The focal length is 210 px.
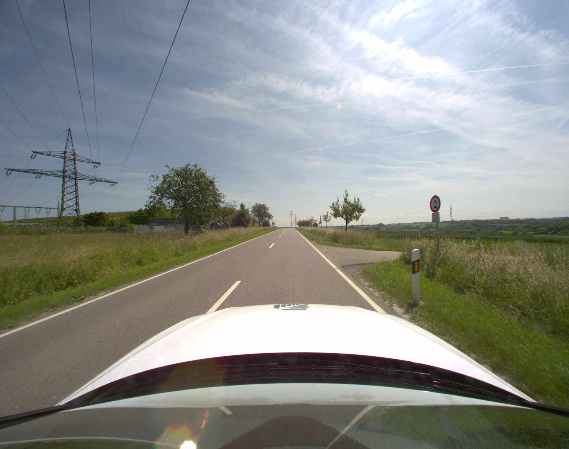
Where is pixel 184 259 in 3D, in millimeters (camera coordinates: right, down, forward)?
(-4822, 1663, 10365)

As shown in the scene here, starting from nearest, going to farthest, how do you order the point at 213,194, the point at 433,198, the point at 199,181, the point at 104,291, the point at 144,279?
the point at 104,291 < the point at 144,279 < the point at 433,198 < the point at 199,181 < the point at 213,194

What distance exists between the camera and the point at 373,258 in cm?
995

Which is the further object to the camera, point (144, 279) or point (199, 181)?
point (199, 181)

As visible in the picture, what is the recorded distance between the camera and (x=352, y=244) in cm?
1590

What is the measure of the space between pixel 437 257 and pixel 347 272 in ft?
9.44

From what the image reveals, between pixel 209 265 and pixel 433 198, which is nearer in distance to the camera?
pixel 433 198

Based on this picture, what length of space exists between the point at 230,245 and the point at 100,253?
1000 centimetres

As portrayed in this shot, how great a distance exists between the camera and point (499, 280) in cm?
469

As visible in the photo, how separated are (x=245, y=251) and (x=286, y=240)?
794 centimetres

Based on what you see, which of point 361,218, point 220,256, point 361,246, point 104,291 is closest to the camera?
point 104,291

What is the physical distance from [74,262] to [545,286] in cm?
1178

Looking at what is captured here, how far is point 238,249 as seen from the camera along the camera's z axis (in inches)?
558

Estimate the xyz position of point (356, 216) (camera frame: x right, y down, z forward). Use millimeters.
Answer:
(6877, -759, 20147)

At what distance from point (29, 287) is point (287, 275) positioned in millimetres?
6620

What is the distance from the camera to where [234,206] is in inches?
1168

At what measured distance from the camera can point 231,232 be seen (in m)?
24.8

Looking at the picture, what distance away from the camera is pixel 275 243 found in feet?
59.2

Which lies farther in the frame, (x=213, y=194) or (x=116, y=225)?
(x=116, y=225)

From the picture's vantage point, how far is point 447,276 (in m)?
5.74

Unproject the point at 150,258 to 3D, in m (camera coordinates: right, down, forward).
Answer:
(-6.28, 1.60, 10.16)

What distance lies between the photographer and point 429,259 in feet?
23.0

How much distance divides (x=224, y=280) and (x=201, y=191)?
1233 cm
